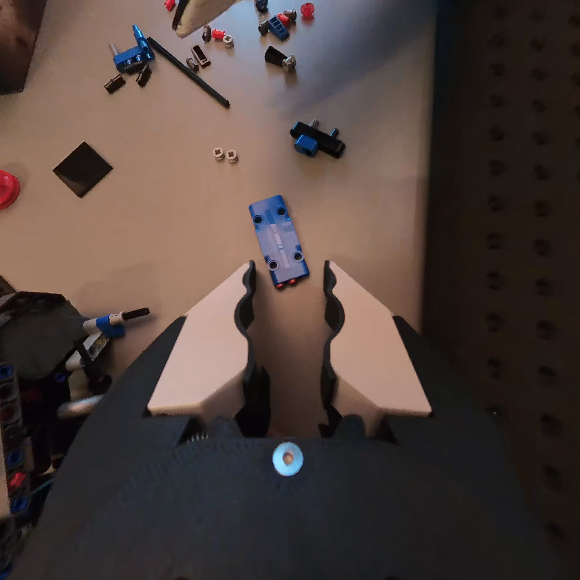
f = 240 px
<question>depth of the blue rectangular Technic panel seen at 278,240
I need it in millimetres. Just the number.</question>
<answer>152</answer>
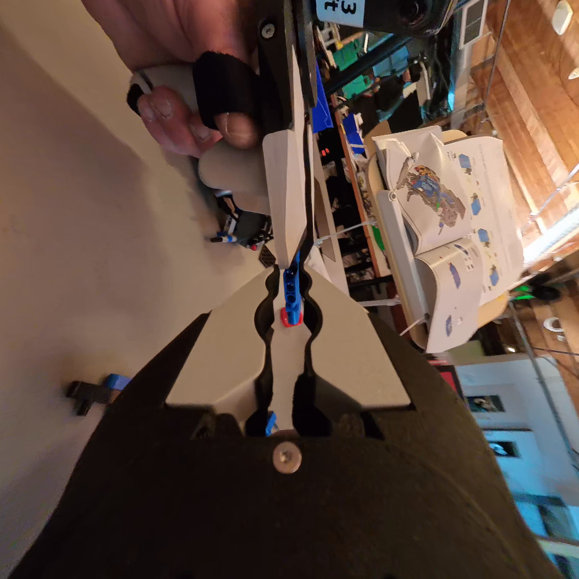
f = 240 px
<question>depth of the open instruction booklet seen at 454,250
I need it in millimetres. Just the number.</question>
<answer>374</answer>
